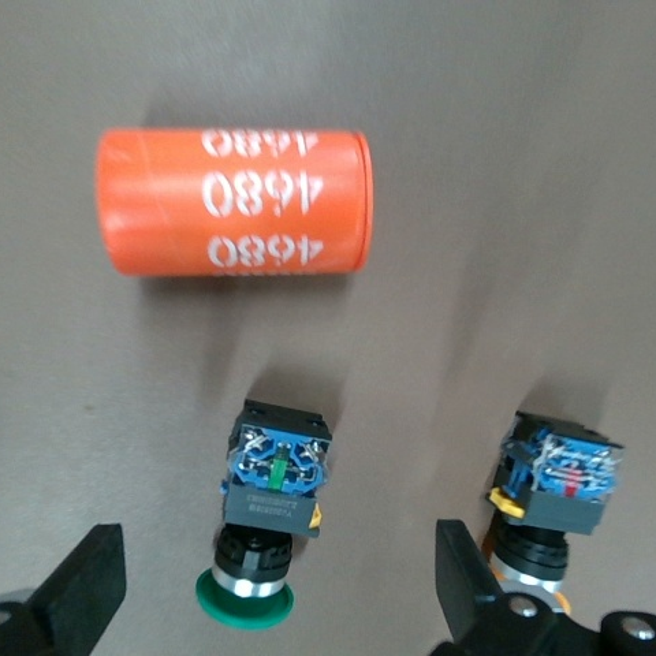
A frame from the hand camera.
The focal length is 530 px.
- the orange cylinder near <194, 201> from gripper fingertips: 105 millimetres
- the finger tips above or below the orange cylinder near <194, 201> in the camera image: below
